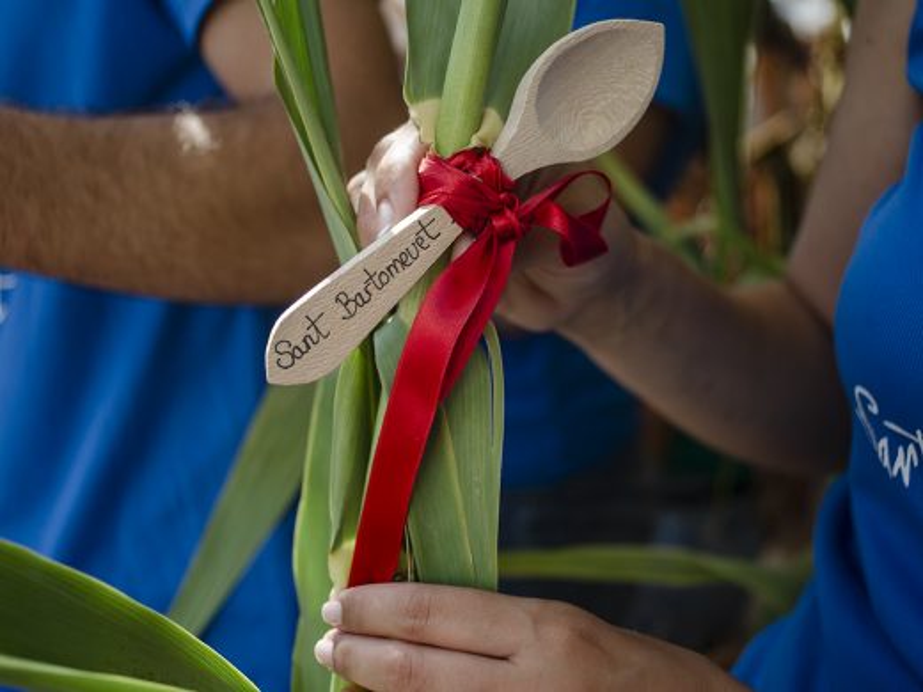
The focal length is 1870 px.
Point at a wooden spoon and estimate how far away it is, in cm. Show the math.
Pixel: (529, 141)
Opposite edges: (267, 375), (661, 27)
Span in the image = √((661 - 267)² + (375 - 27)²) = 526 px
Real span ≈ 17.8 cm
Depth = focal length · real span / span in the image = 1870 · 17.8 / 526 = 63.3 cm
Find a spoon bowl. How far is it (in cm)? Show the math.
Pixel: (583, 96)
Opposite edges: (504, 165), (661, 25)
Span in the image = √((661 - 504)² + (165 - 25)²) = 210 px
Real span ≈ 7.3 cm
Depth = focal length · real span / span in the image = 1870 · 7.3 / 210 = 65.0 cm
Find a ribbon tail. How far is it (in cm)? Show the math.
Pixel: (414, 410)
Opposite edges: (361, 584), (485, 236)
Span in the image = √((485 - 361)² + (584 - 236)²) = 369 px
Real span ≈ 12.5 cm
Depth = focal length · real span / span in the image = 1870 · 12.5 / 369 = 63.3 cm
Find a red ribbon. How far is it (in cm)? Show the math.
Pixel: (457, 327)
Opposite edges: (350, 582), (513, 185)
Span in the image = √((513 - 350)² + (582 - 185)²) = 429 px
Real span ≈ 14.7 cm
Depth = focal length · real span / span in the image = 1870 · 14.7 / 429 = 64.1 cm
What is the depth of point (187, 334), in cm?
93.9
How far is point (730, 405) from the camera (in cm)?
95.1
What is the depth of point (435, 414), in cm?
64.7
